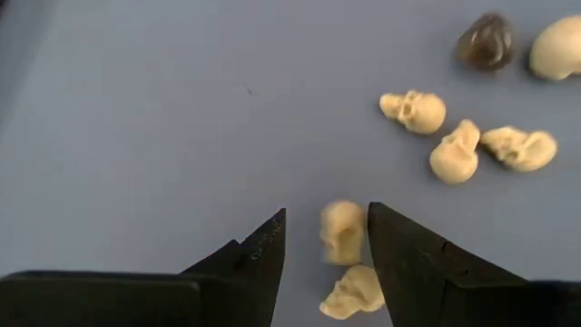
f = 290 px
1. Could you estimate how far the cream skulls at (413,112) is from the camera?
11.2cm.
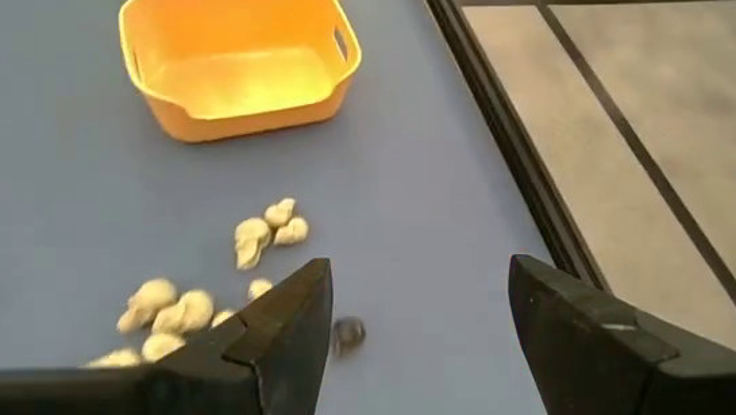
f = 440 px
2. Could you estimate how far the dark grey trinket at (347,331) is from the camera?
26.6cm.
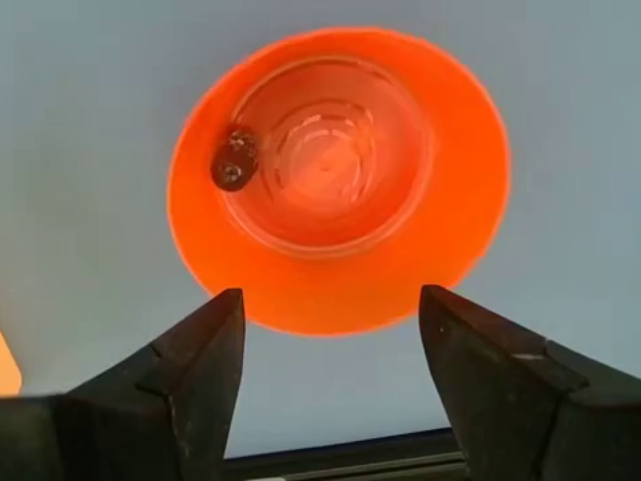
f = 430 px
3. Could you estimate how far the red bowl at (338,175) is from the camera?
19.0cm.
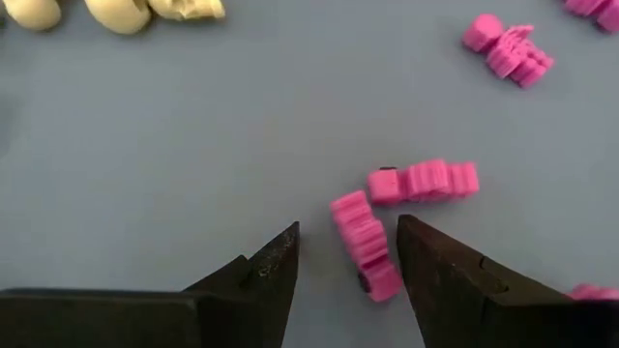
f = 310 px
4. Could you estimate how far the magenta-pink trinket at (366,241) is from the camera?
9.6cm.
